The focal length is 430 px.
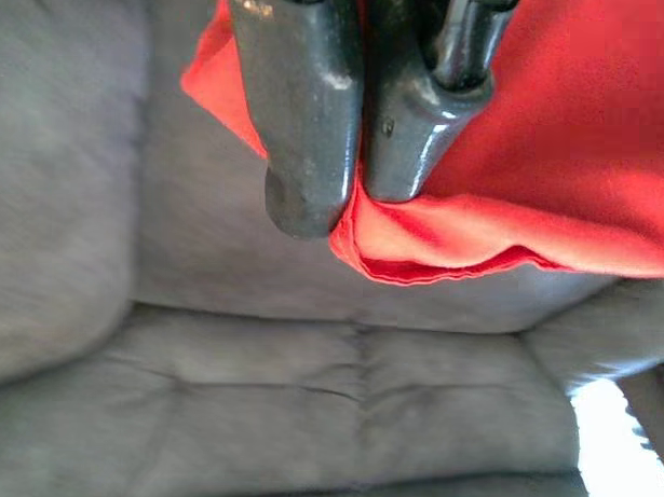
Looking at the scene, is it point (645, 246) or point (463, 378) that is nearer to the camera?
point (645, 246)

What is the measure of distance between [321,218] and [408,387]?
94.1 cm

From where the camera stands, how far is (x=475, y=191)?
93 mm

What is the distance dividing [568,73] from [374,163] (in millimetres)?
72

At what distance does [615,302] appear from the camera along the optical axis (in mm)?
935

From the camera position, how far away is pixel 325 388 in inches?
34.76

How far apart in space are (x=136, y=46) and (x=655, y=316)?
41.52 inches

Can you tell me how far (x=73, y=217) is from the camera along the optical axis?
42.0cm

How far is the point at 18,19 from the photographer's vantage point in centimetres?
27.4

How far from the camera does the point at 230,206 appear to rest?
0.541 m

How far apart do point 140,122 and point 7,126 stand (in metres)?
0.133

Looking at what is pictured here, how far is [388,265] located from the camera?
97 millimetres

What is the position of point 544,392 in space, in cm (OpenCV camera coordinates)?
(53.1, 36.1, 106.7)

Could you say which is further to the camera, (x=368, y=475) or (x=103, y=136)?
(x=368, y=475)

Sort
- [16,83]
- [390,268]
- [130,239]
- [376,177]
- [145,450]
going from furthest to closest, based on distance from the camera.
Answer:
[145,450], [130,239], [16,83], [390,268], [376,177]

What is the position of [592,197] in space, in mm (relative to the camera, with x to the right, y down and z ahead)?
(58, -11, 95)

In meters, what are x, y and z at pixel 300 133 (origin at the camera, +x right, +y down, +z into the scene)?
(-0.004, -0.016, 0.061)

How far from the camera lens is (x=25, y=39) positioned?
11.00 inches

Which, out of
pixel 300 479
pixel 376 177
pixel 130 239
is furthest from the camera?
pixel 300 479

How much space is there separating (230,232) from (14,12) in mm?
346

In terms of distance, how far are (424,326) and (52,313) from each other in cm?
71.4

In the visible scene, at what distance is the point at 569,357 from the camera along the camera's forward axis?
3.432 ft
